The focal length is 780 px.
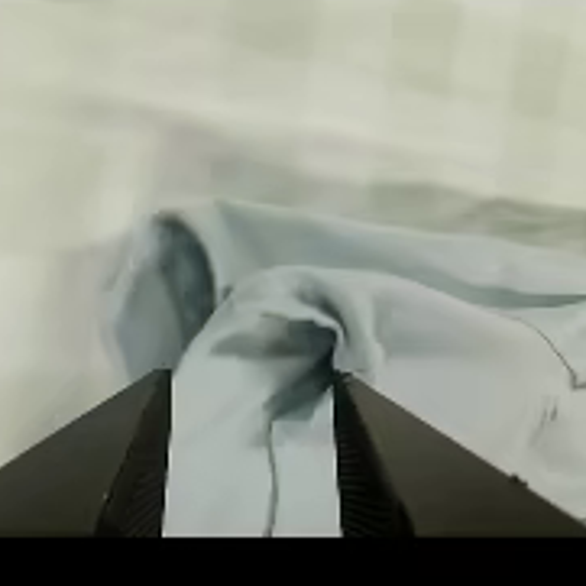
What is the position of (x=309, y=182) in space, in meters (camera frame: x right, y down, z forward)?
(0.006, -0.042, 0.297)

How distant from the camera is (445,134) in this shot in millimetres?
335

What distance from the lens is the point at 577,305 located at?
0.410 meters

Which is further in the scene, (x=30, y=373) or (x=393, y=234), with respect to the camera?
(x=393, y=234)

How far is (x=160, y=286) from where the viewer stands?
0.853 ft

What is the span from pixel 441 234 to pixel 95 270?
161 millimetres

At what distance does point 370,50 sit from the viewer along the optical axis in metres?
0.301

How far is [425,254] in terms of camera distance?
33.8 centimetres

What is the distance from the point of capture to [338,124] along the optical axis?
11.80 inches

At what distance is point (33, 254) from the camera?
237mm

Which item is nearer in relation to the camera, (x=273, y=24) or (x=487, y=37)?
(x=273, y=24)

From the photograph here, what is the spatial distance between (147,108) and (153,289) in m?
0.060

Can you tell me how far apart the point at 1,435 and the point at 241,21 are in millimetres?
158

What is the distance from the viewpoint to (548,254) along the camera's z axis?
0.393 m

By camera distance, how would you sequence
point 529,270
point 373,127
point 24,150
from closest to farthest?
point 24,150, point 373,127, point 529,270

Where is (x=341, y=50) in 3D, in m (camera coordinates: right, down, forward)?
(0.018, -0.092, 0.293)

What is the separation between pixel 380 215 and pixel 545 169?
0.107 meters

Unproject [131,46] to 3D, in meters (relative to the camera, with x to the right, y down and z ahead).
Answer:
(-0.051, -0.078, 0.244)

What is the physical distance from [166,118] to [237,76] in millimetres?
31

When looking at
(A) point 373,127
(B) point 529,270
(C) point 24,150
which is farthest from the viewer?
(B) point 529,270

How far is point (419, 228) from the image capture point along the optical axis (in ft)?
1.104

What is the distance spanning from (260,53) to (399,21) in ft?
0.222

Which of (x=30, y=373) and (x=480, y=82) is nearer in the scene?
(x=30, y=373)
